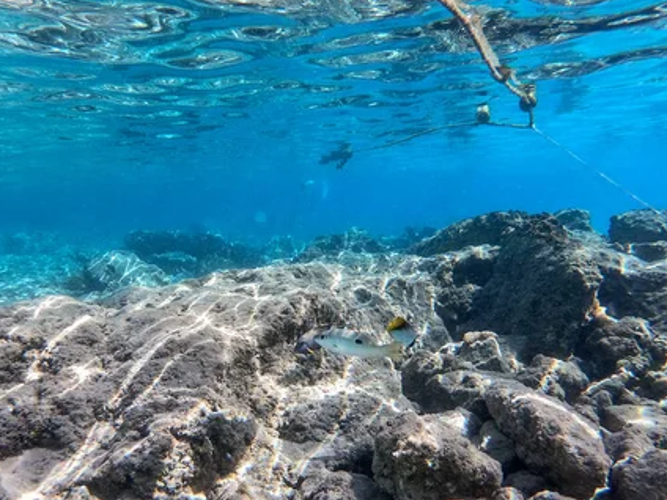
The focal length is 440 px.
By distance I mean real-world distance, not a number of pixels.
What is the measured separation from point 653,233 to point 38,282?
22029 mm

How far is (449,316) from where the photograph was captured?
808cm

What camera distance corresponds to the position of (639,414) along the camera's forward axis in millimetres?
4358

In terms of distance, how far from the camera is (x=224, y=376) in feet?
12.6

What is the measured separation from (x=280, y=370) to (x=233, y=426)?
104 centimetres

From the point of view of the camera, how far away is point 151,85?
19.7m

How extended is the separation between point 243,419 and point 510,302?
5244 mm

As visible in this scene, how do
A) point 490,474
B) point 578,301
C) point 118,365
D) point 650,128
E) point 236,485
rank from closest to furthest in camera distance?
point 236,485 → point 490,474 → point 118,365 → point 578,301 → point 650,128

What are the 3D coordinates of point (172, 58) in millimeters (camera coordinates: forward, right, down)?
(16783, -6173, -7212)

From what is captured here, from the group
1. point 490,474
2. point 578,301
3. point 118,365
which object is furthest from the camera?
point 578,301

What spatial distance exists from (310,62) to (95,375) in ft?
54.3

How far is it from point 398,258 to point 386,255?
231 cm

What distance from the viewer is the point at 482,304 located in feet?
26.6

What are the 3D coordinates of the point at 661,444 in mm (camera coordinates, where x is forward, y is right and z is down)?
(3730, 2671, 1603)

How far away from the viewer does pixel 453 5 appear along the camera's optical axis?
220 inches

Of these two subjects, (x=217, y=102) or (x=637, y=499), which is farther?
(x=217, y=102)

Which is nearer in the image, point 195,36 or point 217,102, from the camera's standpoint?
point 195,36

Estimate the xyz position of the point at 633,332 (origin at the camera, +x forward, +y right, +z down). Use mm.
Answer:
(5943, 3848, 1088)

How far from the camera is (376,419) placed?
413 cm

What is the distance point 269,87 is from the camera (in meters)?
21.2

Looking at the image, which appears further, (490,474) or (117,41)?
(117,41)

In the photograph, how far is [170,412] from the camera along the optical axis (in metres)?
3.34

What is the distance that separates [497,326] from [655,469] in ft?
13.5
